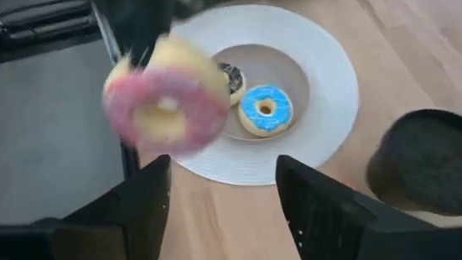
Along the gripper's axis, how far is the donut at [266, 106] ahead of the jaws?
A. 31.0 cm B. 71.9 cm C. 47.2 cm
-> A.
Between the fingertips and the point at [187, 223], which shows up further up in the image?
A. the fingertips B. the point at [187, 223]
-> A.
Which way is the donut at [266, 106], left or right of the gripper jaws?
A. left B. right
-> B.
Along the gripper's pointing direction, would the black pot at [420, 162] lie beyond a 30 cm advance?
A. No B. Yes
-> A.
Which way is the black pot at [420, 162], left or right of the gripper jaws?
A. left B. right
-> B.
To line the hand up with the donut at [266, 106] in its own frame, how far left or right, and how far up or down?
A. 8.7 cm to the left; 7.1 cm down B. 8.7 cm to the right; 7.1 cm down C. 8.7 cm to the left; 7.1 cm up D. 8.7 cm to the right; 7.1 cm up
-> B.
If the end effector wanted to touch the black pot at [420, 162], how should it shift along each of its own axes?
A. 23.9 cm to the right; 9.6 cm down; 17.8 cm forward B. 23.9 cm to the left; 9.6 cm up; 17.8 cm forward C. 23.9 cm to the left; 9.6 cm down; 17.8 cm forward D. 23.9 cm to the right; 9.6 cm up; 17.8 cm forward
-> A.
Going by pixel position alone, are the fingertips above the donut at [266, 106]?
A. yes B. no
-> B.
